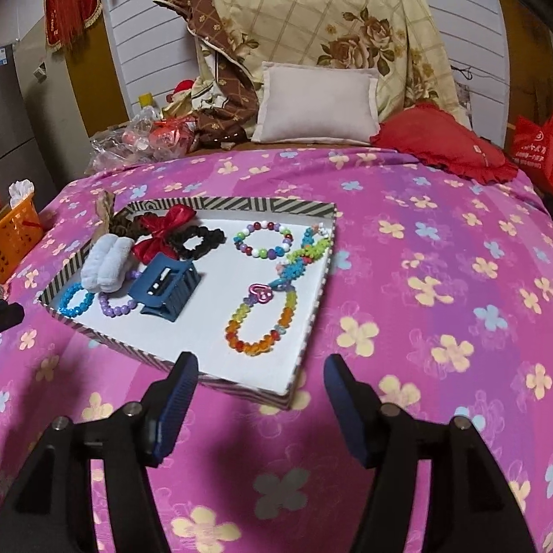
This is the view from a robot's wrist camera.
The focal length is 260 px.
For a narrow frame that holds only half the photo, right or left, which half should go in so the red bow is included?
left
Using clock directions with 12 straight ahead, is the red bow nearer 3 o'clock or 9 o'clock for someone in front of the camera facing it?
3 o'clock
